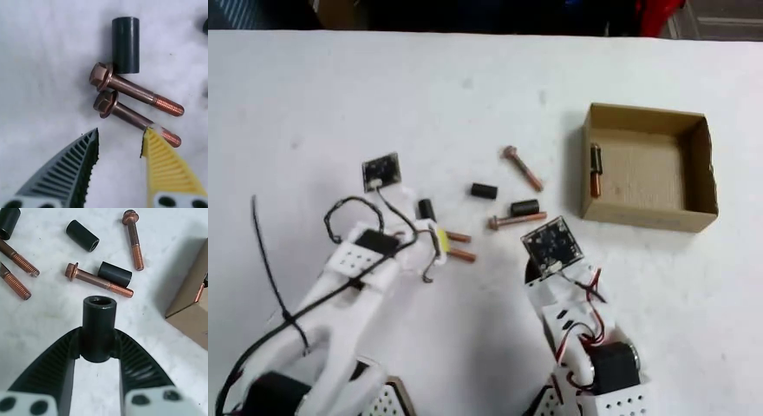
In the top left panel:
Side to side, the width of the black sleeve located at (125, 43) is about 0.7 in.
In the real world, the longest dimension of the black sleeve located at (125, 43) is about 1.4 in.
